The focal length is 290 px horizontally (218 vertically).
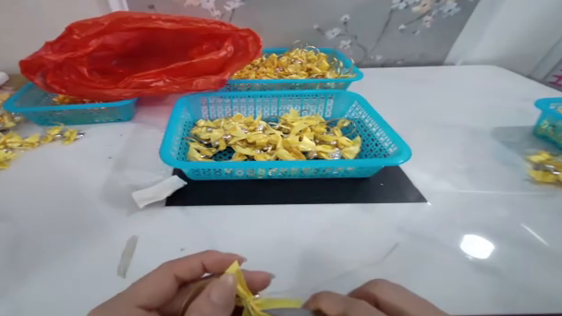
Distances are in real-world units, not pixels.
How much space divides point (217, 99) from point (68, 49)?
0.270 m

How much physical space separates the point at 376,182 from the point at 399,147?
64 mm

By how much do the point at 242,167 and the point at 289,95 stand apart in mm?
197

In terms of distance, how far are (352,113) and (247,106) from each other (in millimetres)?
159

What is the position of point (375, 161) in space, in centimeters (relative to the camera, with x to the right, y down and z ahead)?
(10.7, 0.4, 37.5)

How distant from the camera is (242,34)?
0.450m

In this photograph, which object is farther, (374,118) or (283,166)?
(374,118)

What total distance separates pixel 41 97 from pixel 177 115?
297 mm

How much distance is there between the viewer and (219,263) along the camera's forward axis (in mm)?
179

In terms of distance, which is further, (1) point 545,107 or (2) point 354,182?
(1) point 545,107

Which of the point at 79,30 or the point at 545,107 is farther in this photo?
the point at 545,107

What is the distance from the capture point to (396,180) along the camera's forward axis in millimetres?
401

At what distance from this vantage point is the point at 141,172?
0.371m

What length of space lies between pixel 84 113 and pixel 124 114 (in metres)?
0.063

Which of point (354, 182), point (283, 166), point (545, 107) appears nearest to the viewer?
point (283, 166)

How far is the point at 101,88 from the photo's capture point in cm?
39.2

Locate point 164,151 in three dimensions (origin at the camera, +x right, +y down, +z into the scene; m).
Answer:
(-0.132, -0.009, 0.320)

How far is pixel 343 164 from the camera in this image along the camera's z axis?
371mm

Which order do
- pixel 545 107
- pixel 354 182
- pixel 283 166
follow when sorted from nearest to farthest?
pixel 283 166
pixel 354 182
pixel 545 107

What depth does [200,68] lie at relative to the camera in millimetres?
421

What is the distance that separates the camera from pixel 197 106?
44.3 cm

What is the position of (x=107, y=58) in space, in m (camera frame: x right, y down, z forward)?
(-0.343, -0.260, 0.508)

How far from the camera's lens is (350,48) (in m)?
0.669
